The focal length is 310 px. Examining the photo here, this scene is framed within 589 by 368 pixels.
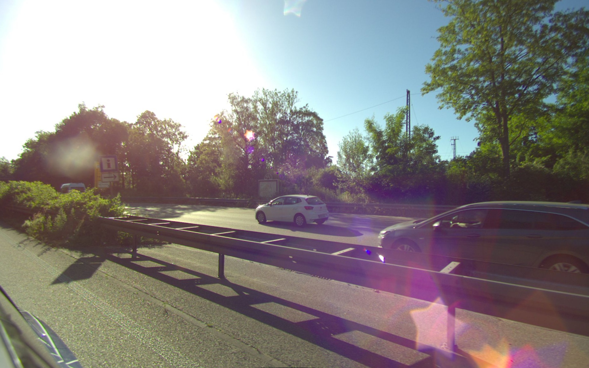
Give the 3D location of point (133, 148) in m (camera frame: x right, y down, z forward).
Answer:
(-28.25, -6.01, 55.17)

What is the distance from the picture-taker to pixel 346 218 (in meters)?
12.5

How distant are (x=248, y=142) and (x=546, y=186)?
26.9 metres

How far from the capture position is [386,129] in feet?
70.5

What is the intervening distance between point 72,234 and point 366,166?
2033cm

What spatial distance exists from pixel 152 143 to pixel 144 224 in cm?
4512

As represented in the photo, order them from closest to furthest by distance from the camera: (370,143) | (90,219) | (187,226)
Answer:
(90,219) < (187,226) < (370,143)

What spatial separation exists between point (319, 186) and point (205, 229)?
14.8m

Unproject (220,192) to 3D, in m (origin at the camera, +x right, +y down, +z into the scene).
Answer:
(-8.41, 1.14, 37.01)

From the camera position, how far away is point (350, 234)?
1178 cm

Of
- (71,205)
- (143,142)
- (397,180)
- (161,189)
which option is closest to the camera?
(71,205)

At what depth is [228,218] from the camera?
729 inches

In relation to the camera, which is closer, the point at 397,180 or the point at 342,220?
the point at 342,220

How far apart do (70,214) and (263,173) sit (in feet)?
71.4

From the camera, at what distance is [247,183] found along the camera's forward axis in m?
32.4

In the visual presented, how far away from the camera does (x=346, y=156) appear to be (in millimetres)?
22908

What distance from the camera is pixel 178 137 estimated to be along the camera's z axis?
186 ft

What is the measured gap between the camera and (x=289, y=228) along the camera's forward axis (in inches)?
546

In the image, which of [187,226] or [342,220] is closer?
[342,220]

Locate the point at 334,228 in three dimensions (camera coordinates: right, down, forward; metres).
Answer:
(1.86, 1.88, 12.87)

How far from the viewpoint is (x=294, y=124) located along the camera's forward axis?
46.8 meters

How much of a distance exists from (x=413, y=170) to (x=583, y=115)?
15.4m

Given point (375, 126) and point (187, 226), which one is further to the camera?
point (375, 126)
